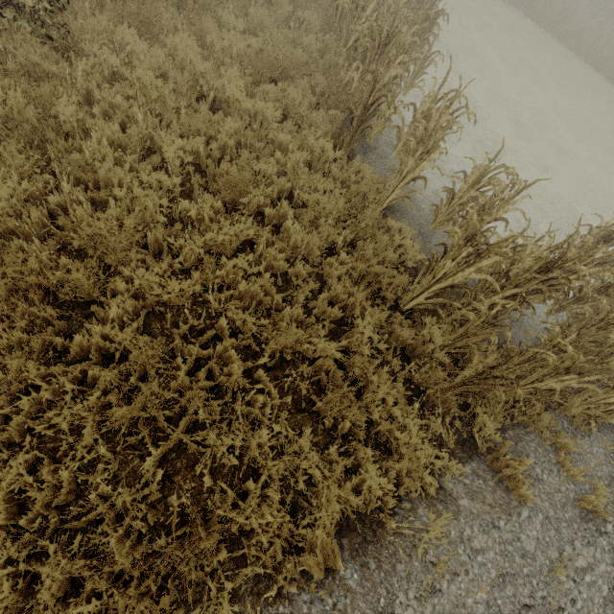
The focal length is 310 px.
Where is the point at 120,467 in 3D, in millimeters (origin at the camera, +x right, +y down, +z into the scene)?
(-1747, 1505, 2875)

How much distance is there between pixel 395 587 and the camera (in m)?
2.75

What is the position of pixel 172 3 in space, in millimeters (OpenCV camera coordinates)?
(-2698, -6077, 6145)

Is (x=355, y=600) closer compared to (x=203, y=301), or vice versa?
(x=355, y=600)

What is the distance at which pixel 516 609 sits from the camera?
2.99 metres

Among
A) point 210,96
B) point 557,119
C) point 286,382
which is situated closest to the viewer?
point 286,382

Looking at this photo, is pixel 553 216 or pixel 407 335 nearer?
pixel 407 335

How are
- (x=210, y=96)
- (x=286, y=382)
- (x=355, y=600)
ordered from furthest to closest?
(x=210, y=96), (x=286, y=382), (x=355, y=600)

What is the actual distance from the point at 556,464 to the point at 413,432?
7.06ft

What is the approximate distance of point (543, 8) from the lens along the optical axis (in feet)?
78.9

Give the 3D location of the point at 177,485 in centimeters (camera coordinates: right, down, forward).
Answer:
(-125, 173, 296)

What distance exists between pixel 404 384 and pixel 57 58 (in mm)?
6972

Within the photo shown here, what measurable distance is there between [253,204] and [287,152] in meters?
1.65

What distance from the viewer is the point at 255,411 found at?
3.24 meters

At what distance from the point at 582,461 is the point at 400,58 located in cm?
789

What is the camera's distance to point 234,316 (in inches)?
137

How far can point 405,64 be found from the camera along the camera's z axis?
768 centimetres

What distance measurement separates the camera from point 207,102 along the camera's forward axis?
546cm

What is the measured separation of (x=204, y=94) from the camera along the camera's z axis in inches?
211

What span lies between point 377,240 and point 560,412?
376 cm

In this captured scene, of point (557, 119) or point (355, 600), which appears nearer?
point (355, 600)

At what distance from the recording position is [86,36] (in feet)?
14.5

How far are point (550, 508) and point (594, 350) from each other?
220 centimetres
